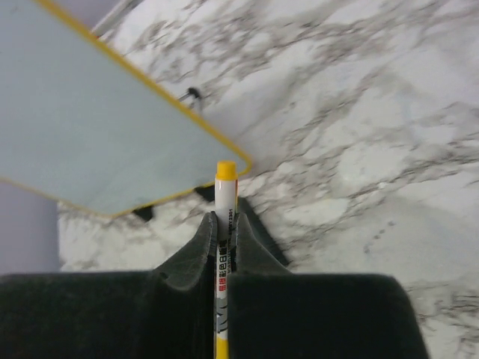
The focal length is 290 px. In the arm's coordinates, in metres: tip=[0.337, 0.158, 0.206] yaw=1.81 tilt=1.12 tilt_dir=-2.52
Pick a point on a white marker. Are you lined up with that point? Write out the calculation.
White marker: pixel (224, 196)
Spot straight below the gripper: (350, 216)
Offset right in the picture ≈ 0.004 m
Offset up in the picture ≈ 0.011 m
Picture right, in the arm's axes = (cos(yaw), sin(yaw)) = (cos(1.81), sin(1.81)) = (-0.237, 0.972)
Picture up, in the arm's axes = (-sin(yaw), cos(yaw)) = (-0.972, -0.237)
Move = offset right × picture right + offset up × picture up = 0.004 × (-0.237, 0.972) + 0.011 × (-0.972, -0.237) = (-0.012, 0.001) m
New position = tip + move = (0.337, 0.158) + (-0.012, 0.001) = (0.325, 0.159) m
Length of the move = √((-0.012)² + 0.001²) = 0.012 m
Lined up (within 0.02 m)? 0.012 < 0.02, so yes
